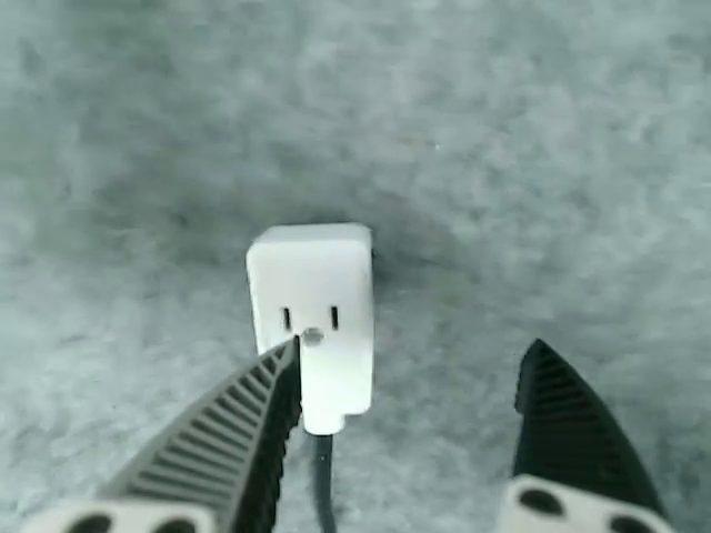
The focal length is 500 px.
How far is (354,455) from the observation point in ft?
0.559

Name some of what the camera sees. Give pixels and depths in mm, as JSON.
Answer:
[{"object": "grey mat", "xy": [533, 133], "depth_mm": 125}, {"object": "white socket", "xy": [312, 301], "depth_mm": 128}]

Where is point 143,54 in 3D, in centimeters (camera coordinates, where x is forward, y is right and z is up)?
(12.2, -5.0, 5.2)

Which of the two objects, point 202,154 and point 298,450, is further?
point 298,450

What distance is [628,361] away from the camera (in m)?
0.150

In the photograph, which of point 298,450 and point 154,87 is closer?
point 154,87

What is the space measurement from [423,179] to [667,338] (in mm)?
86

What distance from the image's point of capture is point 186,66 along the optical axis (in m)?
0.122

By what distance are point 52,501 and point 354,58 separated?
0.627ft

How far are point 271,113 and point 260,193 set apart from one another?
2.1 cm

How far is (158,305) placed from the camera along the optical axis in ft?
0.491

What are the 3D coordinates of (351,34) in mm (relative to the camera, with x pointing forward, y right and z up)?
(118, 0, 55)

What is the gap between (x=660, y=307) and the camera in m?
0.142

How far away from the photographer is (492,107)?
123 millimetres

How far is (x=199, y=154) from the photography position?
5.16 inches

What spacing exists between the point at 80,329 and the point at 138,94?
0.245 ft

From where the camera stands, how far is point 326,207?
135mm

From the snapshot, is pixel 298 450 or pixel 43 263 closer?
pixel 43 263
